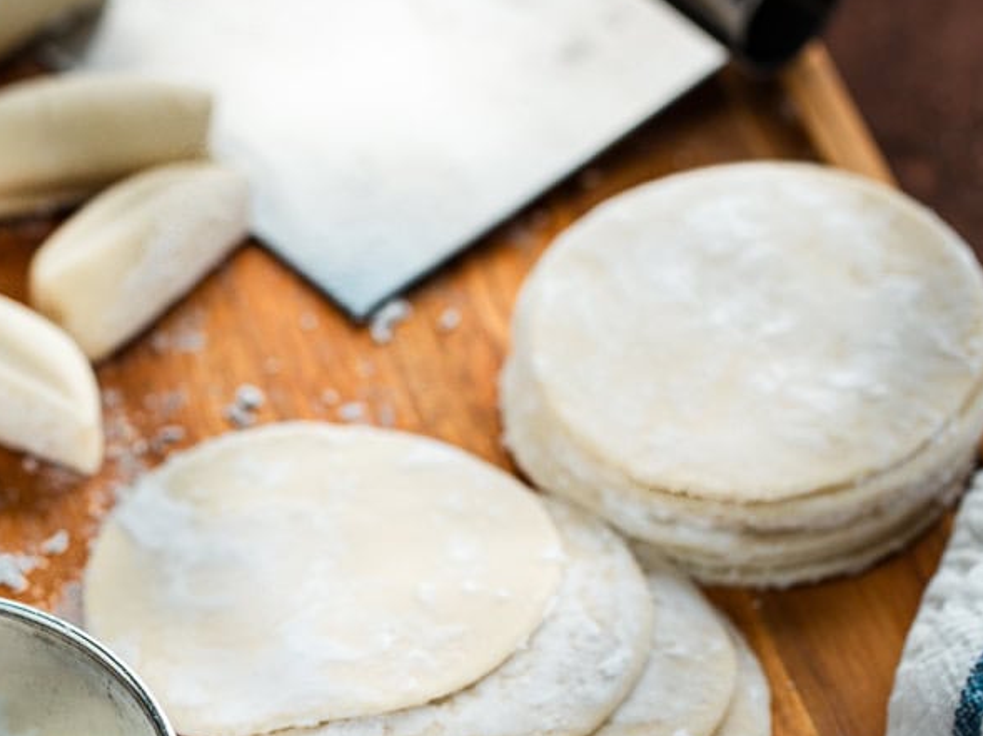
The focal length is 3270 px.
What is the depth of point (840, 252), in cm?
62.3
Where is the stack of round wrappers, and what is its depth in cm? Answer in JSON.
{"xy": [444, 700], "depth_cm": 55.8}
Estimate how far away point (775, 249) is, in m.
0.623
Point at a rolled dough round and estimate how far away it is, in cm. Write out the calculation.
Location: (316, 576)
Edge pixels: (84, 599), (561, 553)
Apparent size = sqrt((561 - 84)**2 + (599 - 553)**2) = 479 px
Physical size ~ 8.5 cm
Depth = focal length * physical size / apparent size = 3270 * 8.5 / 479 = 58.0 cm
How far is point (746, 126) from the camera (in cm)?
68.7
